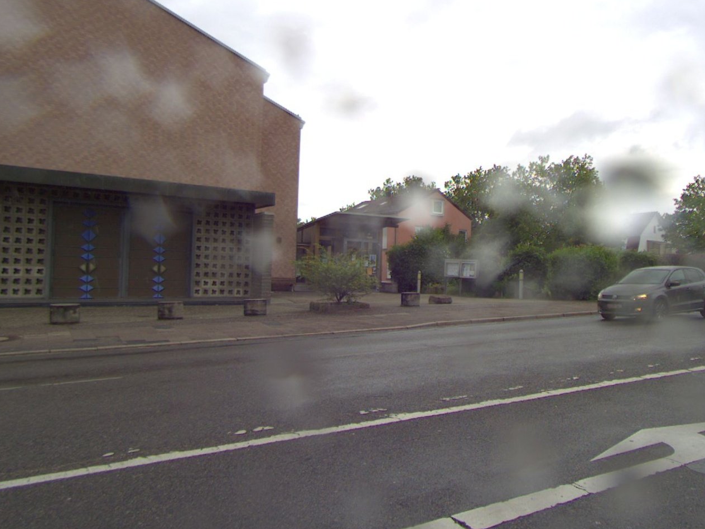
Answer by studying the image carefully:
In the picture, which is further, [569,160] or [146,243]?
[569,160]

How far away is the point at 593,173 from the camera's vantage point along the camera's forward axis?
205 ft

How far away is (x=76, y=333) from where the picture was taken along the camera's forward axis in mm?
10938

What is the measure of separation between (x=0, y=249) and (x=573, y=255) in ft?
65.4

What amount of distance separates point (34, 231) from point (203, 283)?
549cm

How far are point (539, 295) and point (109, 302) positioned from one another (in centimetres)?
1514

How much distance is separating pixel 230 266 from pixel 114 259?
393 centimetres

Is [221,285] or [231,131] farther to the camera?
[231,131]

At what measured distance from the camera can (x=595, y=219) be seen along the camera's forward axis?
147ft

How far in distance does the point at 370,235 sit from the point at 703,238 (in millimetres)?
37925

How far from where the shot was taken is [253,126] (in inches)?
980

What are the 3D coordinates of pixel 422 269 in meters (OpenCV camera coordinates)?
(3.77, 0.23, 29.39)

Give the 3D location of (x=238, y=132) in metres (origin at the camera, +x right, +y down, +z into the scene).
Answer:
(-5.03, -5.65, 24.58)

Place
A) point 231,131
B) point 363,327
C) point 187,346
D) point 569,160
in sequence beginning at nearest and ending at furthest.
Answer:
point 187,346
point 363,327
point 231,131
point 569,160

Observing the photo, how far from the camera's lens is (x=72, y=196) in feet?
59.4

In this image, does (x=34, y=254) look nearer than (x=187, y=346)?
No

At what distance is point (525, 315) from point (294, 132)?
1770 cm

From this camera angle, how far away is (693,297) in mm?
14907

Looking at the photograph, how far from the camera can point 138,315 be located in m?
13.7

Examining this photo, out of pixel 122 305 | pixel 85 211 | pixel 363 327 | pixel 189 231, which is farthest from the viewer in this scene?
pixel 189 231

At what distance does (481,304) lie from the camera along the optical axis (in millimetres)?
16964

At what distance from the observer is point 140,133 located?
2253 cm

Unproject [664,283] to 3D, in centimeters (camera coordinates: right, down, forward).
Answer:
(826, 47, 1419)
